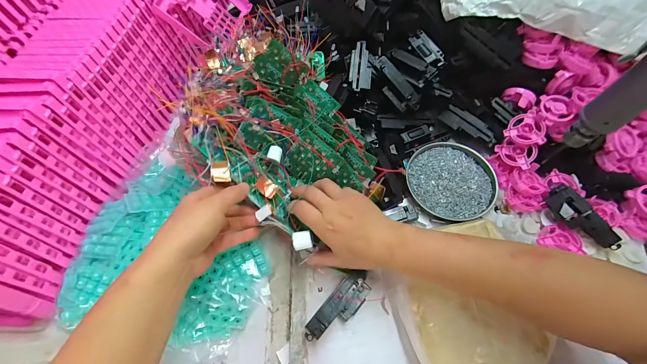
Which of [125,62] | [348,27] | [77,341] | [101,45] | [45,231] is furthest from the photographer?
[348,27]

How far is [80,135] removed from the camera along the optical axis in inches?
14.62

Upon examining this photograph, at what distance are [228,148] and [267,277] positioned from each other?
0.622ft

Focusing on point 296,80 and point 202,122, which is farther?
point 296,80

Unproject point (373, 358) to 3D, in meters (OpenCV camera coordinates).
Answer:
(0.064, 0.226, 0.357)

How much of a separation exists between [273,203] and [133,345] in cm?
20.2

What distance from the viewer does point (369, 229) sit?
0.322 meters

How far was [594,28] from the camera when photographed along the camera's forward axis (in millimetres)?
399

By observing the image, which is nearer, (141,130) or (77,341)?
(77,341)

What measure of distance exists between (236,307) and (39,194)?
10.78 inches

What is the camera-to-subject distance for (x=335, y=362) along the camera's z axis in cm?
35.7

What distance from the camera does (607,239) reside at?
38.1 centimetres

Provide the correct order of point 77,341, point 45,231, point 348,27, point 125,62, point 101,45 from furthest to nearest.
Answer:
point 348,27, point 125,62, point 101,45, point 45,231, point 77,341

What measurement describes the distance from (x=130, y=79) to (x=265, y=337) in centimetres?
42.9

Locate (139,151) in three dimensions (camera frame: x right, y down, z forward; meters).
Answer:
(-0.298, -0.049, 0.453)

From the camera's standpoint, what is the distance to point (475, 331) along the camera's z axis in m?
0.328

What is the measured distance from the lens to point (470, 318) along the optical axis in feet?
1.094

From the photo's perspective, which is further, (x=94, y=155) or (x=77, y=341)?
(x=94, y=155)

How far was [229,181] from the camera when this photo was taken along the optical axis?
0.355m

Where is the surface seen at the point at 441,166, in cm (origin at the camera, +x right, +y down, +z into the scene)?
(18.5, -2.5, 43.9)

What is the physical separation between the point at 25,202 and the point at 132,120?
173mm

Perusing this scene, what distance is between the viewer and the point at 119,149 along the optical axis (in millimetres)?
424

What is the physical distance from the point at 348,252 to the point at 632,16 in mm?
499
